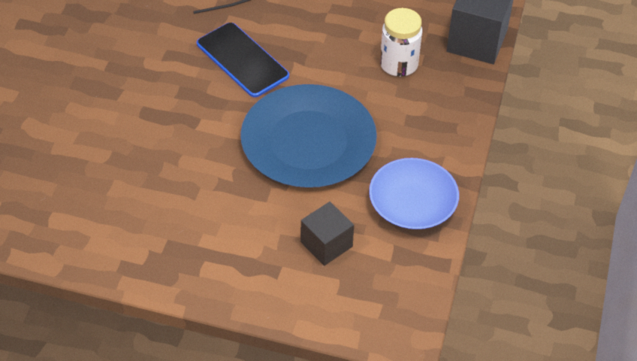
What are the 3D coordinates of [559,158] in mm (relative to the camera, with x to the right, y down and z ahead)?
(573, -53, 2774)

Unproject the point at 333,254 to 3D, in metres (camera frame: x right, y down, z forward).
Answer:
(0.020, 0.101, 1.587)

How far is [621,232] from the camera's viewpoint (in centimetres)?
248.4

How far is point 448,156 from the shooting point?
1716mm

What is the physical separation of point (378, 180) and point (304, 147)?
5.09 inches

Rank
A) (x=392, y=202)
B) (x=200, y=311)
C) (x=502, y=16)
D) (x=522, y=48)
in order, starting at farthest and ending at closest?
1. (x=522, y=48)
2. (x=502, y=16)
3. (x=392, y=202)
4. (x=200, y=311)

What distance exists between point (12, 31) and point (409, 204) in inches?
27.85

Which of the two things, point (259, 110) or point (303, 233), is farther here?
point (259, 110)

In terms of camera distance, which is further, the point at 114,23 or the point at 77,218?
the point at 114,23

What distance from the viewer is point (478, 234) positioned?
263.1 cm

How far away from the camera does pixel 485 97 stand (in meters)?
1.791

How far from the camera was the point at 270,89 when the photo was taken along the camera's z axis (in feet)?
5.875

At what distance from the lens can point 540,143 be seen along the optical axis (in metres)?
2.803

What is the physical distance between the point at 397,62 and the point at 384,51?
27 mm

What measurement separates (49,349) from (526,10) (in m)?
1.523

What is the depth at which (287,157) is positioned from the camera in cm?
170.5

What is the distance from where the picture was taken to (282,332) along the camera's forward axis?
1525 millimetres
